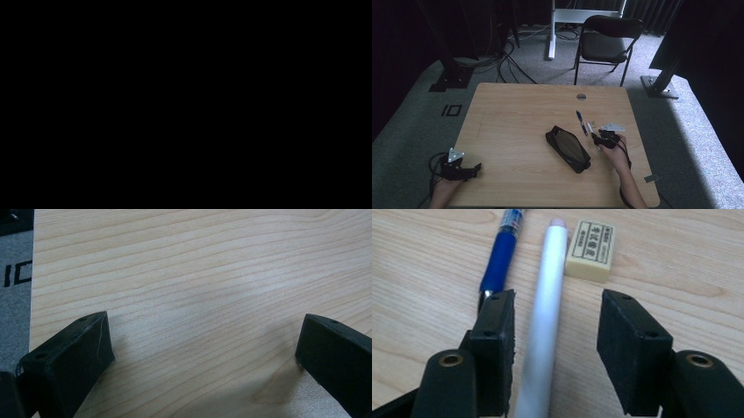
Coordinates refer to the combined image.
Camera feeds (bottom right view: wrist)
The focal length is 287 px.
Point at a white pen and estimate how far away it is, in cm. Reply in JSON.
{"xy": [545, 322], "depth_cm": 12.7}
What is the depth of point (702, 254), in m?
0.163
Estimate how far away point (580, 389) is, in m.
0.121
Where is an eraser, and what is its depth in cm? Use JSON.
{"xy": [590, 243], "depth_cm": 14.9}
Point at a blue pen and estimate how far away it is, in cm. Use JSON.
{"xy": [511, 224], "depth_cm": 15.9}
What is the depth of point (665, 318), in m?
0.140
